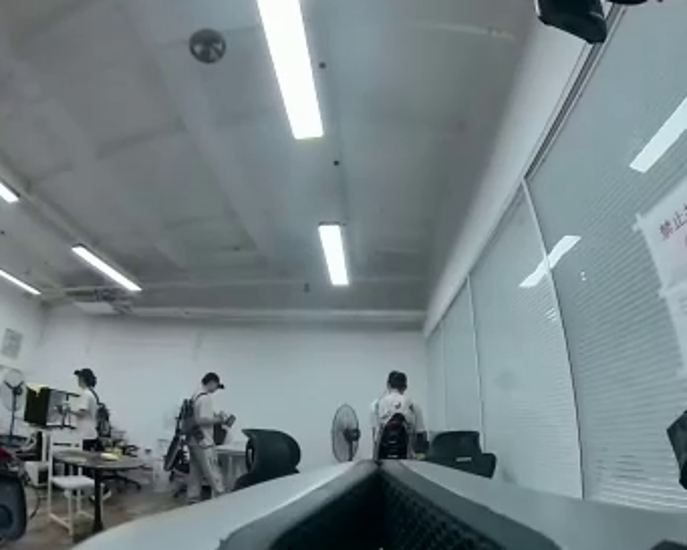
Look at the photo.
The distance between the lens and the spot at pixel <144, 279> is 5246 millimetres.
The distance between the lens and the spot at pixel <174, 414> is 4223 millimetres.
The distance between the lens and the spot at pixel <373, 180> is 3297 millimetres.
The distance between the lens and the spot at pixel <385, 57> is 2106 millimetres.
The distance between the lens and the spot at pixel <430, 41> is 1928 millimetres.
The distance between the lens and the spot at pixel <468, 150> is 2372 millimetres.
